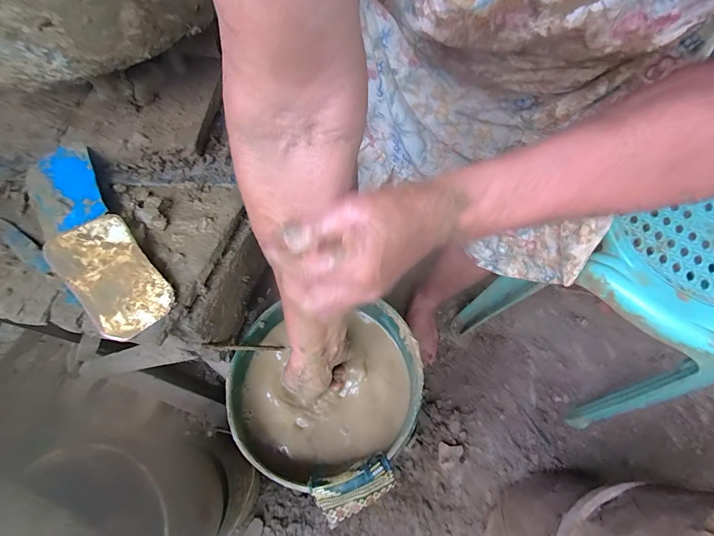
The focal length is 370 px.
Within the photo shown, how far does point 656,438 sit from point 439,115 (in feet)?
2.59

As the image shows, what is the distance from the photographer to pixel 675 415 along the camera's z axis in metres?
0.78

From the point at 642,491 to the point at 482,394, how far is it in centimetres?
37.5

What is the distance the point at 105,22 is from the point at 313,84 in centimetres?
19.6

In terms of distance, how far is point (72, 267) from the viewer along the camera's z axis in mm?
325

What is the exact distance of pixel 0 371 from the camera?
0.75 metres

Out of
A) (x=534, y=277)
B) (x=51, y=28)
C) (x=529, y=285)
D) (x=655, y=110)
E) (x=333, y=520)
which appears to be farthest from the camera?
(x=529, y=285)

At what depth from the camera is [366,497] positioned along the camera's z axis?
33.5 cm

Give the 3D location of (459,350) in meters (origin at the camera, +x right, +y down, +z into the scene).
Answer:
(0.229, 0.185, 0.841)

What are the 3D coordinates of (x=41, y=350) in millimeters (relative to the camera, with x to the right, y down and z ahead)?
(-669, 174, 792)

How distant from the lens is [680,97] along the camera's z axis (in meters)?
0.21

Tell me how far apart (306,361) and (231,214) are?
166 millimetres

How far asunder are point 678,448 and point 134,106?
43.18 inches

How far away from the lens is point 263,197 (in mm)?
255

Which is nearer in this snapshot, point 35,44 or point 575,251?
point 35,44

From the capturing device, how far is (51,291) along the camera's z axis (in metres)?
0.35

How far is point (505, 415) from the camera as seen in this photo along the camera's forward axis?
781mm

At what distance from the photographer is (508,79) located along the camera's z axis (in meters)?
0.33

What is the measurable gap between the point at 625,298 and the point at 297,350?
0.39 m

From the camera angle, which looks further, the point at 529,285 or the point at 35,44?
the point at 529,285

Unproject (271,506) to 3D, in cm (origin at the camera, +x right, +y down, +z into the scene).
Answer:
(-16.0, 44.7, 70.3)

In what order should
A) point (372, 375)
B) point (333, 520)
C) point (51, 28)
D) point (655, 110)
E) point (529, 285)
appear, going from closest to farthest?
point (655, 110)
point (51, 28)
point (333, 520)
point (372, 375)
point (529, 285)

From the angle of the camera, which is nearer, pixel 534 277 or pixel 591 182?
pixel 591 182
